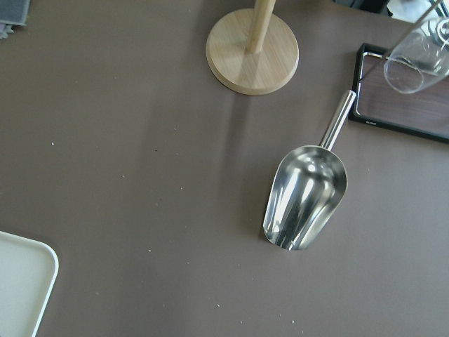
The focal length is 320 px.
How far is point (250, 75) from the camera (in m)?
0.51
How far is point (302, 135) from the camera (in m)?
0.51
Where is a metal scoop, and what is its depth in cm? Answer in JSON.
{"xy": [311, 182], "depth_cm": 46.1}
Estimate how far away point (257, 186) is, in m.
0.48
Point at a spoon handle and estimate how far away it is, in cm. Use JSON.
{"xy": [346, 101], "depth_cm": 45.7}
